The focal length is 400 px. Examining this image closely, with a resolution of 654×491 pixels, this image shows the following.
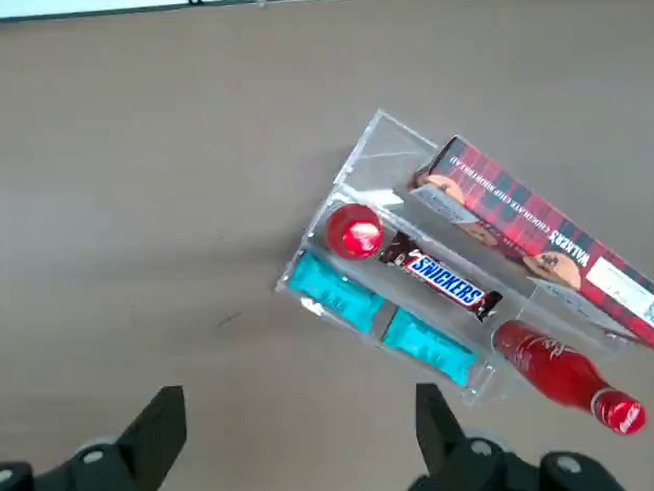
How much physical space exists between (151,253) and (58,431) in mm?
287

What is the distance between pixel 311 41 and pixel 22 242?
475mm

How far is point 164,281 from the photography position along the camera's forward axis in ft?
1.792

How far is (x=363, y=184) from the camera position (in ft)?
1.433

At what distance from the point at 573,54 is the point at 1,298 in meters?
0.837

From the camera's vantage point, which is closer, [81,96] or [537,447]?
[81,96]

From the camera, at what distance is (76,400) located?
557 millimetres

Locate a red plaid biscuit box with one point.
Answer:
(535, 236)

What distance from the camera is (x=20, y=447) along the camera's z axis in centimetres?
56.1

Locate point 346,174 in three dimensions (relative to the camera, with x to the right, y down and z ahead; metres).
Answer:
(0.021, -0.076, 0.432)

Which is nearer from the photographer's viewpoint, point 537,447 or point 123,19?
point 123,19

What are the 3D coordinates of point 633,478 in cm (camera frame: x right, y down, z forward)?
(43.5, 33.0, 56.8)

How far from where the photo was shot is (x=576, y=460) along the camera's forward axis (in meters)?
0.089

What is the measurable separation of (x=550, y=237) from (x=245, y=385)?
43.0 centimetres

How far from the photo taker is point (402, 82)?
0.529m

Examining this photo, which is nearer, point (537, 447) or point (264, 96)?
point (264, 96)

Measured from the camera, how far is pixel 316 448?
564 mm

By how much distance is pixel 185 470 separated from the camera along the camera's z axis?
0.566 meters
